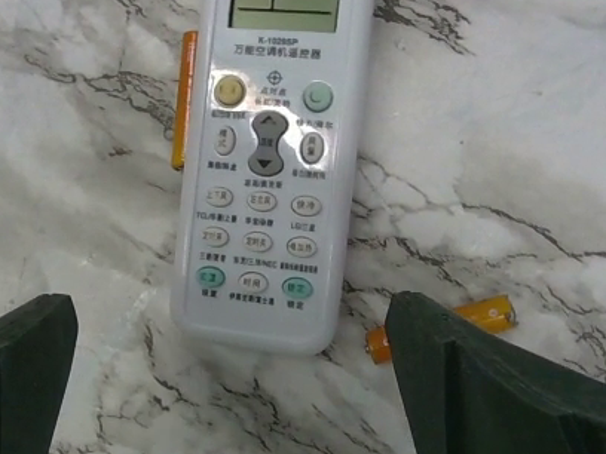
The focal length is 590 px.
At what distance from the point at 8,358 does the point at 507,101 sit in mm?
151

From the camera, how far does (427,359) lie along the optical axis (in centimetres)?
12.1

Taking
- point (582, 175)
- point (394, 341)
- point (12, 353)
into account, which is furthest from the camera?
point (582, 175)

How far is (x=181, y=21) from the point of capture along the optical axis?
0.188 m

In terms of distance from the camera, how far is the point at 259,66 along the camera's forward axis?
0.538 ft

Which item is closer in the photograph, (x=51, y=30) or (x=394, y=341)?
(x=394, y=341)

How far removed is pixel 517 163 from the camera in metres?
0.179

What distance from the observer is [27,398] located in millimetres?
114

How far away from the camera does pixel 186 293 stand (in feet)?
0.549

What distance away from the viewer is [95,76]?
0.191 metres

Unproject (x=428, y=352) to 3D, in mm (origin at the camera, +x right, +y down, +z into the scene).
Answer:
(25, 25, 120)

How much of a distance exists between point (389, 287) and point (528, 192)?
4.9 cm

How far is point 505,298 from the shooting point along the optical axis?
0.173 m

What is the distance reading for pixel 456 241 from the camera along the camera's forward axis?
18.1 cm

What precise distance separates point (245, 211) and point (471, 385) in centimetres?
8.6

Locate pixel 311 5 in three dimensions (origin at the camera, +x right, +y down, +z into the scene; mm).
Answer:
(2, -62, 164)

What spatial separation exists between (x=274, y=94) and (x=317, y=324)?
0.065 m

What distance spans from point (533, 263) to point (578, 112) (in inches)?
1.82

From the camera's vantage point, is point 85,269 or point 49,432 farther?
point 85,269

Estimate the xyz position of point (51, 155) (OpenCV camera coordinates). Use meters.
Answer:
(-0.086, -0.025, 0.193)

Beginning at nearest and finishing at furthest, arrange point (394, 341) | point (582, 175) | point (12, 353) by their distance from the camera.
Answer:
point (12, 353), point (394, 341), point (582, 175)

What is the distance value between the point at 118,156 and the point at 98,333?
0.060m
